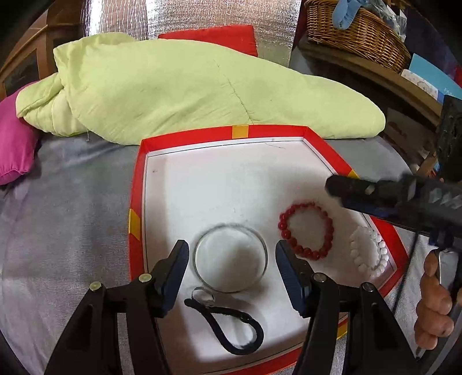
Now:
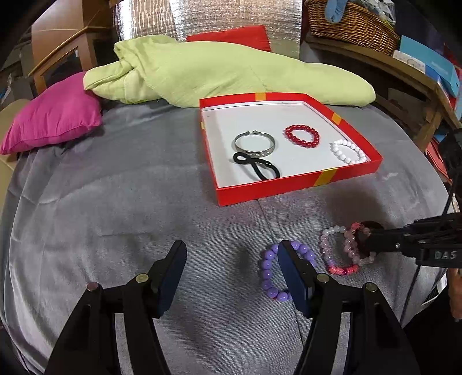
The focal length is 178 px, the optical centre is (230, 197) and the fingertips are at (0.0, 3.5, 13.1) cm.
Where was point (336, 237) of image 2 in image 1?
out of view
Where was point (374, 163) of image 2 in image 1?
[399, 272]
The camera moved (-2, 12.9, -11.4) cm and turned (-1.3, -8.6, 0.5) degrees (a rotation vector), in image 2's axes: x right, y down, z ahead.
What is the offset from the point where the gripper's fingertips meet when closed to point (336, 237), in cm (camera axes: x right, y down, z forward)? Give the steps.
Match in image 1: out of view, so can't triangulate
Estimated depth ≈ 16.4 cm
Right of the camera ≈ 11.5 cm
Down from the camera ≈ 4.3 cm
Offset = (right, down, depth) − fingertips = (11.5, 4.3, 16.4) − (0.0, 3.5, 13.1) = (11.5, 0.8, 3.3) cm
Between the fingers? no
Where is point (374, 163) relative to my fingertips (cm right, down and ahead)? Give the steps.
Match in image 1: (399, 272)
Lens distortion: too large to triangulate
Estimated depth ≈ 20.2 cm
Right of the camera ≈ 22.1 cm
Down from the camera ≈ -5.3 cm
Offset = (right, down, depth) − fingertips = (22.1, -5.3, 20.2) − (0.0, 3.5, 13.1) = (22.1, -8.8, 7.1) cm
Between the fingers? no
